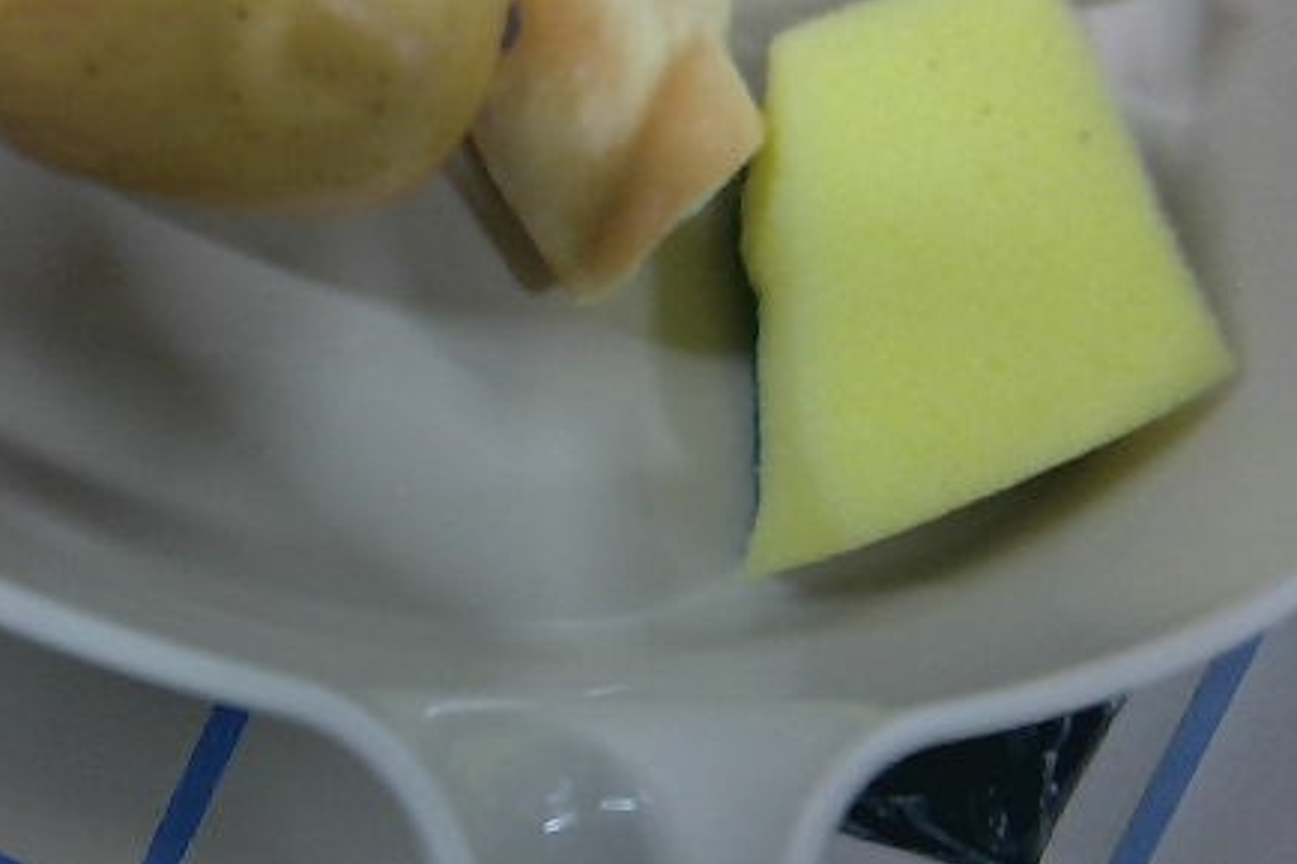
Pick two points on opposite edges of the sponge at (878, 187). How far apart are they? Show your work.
True size: about 6.7 cm
Endpoints: (810, 21), (1001, 489)
Size in pixels = sqrt((1001 - 810)^2 + (489 - 21)^2) = 505 px
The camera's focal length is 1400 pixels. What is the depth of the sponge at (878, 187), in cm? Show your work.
Depth = focal length * true size / size in pixels = 1400 * 6.7 / 505 = 18.6 cm
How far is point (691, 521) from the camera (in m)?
0.193
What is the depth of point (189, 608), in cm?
16.8
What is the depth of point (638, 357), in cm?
19.5
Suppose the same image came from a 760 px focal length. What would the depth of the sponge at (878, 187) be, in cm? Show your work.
Depth = focal length * true size / size in pixels = 760 * 6.7 / 505 = 10.1 cm
